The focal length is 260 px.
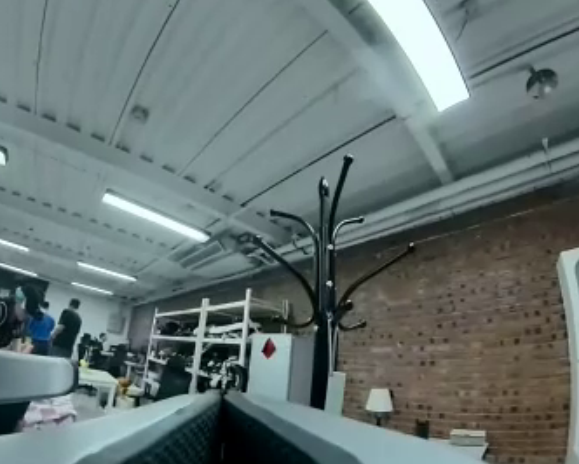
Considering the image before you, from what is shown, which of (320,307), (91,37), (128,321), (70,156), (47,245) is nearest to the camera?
(320,307)

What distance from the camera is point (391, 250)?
102.62 inches

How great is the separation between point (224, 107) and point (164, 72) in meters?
0.478

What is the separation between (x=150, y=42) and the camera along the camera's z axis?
1296 millimetres

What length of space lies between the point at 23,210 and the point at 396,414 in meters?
5.179

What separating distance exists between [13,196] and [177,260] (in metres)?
2.781

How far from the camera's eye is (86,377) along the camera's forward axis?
2110mm

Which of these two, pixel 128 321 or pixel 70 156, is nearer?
pixel 70 156

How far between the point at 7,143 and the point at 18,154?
7.45 inches

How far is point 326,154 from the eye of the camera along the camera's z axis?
2.243m

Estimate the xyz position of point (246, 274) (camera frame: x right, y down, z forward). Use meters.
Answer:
(-0.650, 0.662, 4.023)

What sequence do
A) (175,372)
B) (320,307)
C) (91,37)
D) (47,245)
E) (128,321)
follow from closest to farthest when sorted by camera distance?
(320,307), (91,37), (175,372), (47,245), (128,321)

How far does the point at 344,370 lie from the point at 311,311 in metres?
0.761

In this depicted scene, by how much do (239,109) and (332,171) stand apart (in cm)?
101.5

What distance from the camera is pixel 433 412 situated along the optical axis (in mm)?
1782

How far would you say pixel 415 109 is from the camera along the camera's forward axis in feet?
5.429

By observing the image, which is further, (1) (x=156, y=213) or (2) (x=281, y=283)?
(2) (x=281, y=283)

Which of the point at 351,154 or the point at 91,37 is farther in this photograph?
the point at 351,154

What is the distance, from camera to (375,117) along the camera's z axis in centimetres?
188.8

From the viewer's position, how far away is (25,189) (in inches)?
96.45

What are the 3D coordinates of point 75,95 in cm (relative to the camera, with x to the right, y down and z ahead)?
(-154.9, -112.0, 149.6)

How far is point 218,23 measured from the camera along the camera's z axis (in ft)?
4.159

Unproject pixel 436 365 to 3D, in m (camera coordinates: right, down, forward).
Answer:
(1.225, 1.015, 1.926)
